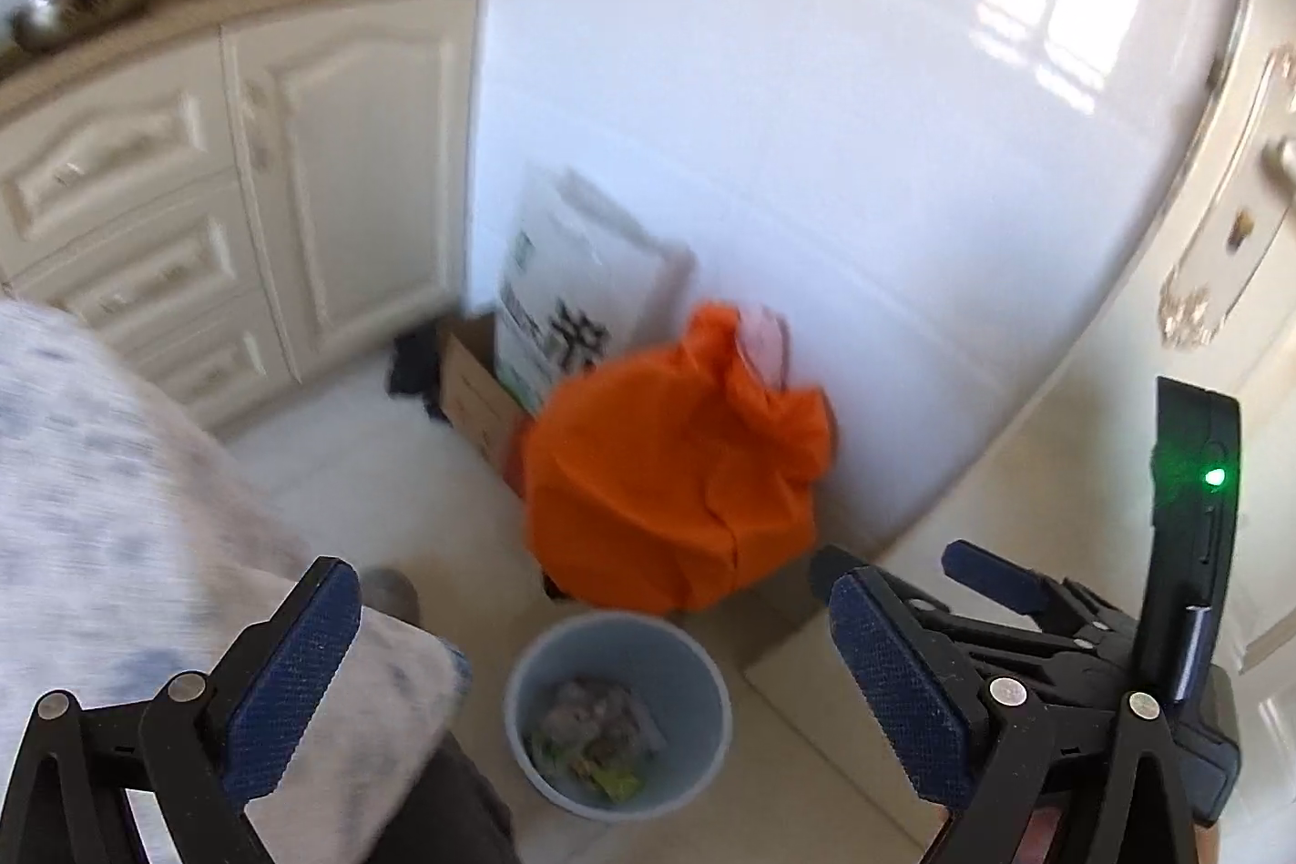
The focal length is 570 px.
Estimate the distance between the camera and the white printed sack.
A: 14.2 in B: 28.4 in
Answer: B
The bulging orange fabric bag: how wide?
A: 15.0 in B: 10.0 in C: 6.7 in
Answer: A
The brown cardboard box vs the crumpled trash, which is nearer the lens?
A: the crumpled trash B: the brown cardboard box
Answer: A
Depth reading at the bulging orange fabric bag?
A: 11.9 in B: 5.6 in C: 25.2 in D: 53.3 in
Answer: C
